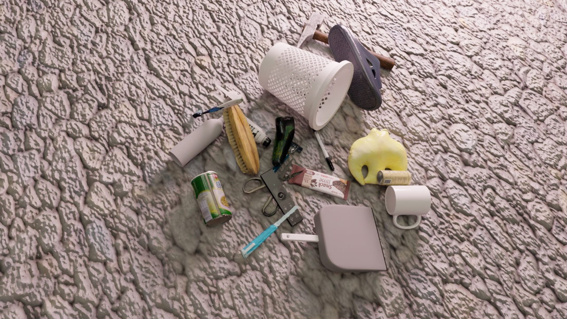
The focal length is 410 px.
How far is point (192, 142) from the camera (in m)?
1.026
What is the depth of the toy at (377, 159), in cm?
107.9
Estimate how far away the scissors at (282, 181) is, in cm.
102.6
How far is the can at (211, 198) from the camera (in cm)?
97.5
